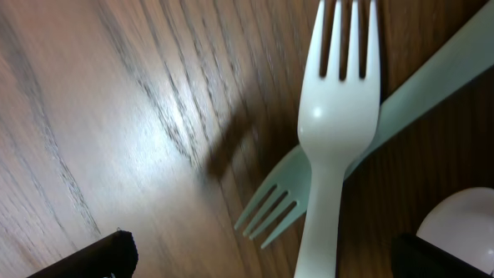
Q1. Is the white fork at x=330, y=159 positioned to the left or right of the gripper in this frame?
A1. Right, judging by the image.

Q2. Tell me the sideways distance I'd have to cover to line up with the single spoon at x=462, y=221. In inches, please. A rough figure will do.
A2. Approximately 3 inches to the right.

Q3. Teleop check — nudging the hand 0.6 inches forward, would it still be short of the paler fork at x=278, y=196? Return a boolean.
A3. True

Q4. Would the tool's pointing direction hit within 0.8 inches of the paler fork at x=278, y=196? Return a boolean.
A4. True

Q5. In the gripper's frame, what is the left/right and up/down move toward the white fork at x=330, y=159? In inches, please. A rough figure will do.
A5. You'd move 1 inch to the right and 1 inch up.

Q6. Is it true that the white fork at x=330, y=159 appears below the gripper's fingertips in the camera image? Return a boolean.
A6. False.

